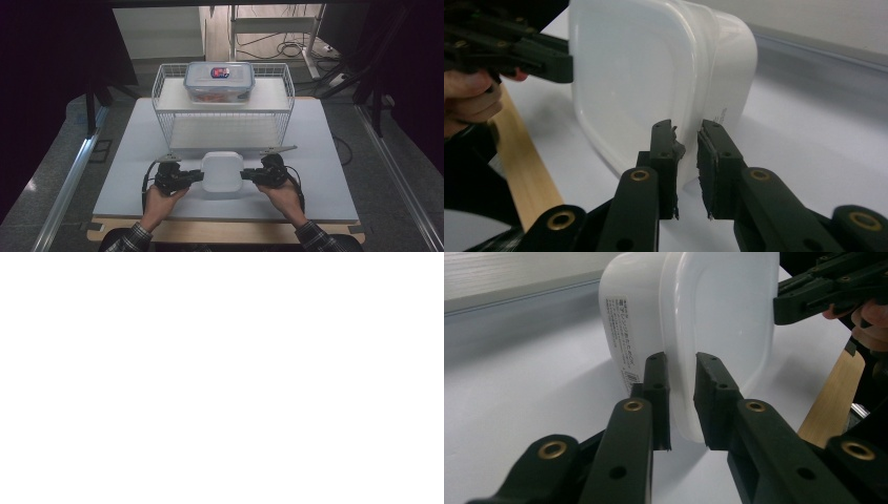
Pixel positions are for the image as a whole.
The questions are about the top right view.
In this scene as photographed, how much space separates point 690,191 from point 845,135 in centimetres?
11.2

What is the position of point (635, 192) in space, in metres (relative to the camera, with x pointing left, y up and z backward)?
(0.008, -0.018, -0.061)

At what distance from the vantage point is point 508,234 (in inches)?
11.92

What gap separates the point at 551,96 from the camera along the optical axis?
1.013ft

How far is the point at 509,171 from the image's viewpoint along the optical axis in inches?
11.67

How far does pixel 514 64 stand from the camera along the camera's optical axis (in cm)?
16.8

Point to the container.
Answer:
[654,79]

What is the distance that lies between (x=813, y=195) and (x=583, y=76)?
18.4cm

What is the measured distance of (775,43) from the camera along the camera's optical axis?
0.21m

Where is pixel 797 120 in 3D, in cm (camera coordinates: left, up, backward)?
(-9.7, 0.4, -16.8)

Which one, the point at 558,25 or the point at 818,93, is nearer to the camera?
the point at 818,93

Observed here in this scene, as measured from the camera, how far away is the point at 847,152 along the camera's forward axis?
146 mm

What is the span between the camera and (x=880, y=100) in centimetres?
15.3

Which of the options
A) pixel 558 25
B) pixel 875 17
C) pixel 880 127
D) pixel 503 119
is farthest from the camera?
pixel 558 25

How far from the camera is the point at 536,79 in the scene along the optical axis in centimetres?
34.7

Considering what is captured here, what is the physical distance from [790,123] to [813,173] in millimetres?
39

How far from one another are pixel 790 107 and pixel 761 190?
136mm

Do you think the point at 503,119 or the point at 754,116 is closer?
the point at 754,116
